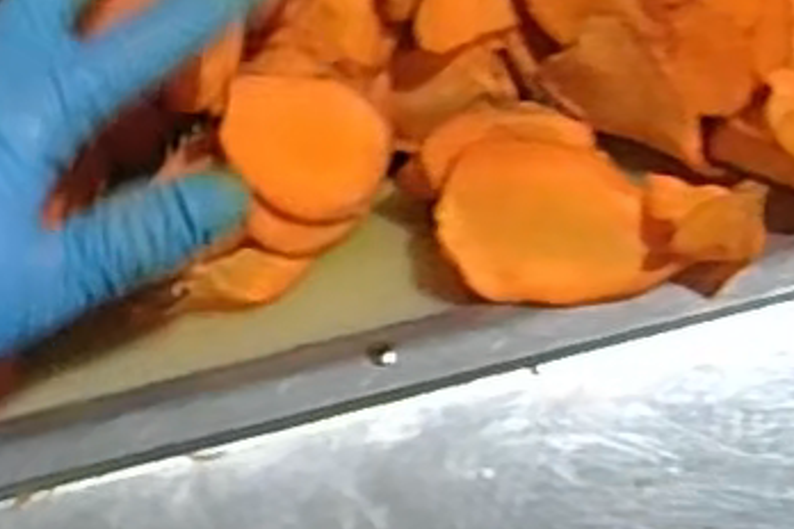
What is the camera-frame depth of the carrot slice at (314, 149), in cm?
41.5
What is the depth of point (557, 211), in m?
0.398
